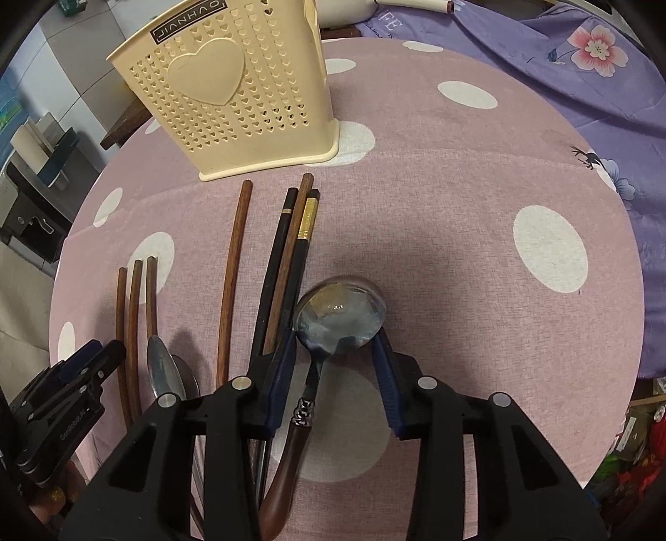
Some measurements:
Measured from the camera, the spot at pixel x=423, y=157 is 17.5 centimeters away.
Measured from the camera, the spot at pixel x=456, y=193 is 15.6 centimeters away.
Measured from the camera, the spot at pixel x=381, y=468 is 9.8 centimeters away.
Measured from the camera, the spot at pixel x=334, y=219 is 16.4 centimeters away.
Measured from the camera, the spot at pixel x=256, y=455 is 10.6 centimeters away.
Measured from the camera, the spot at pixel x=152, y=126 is 33.3 centimeters away.
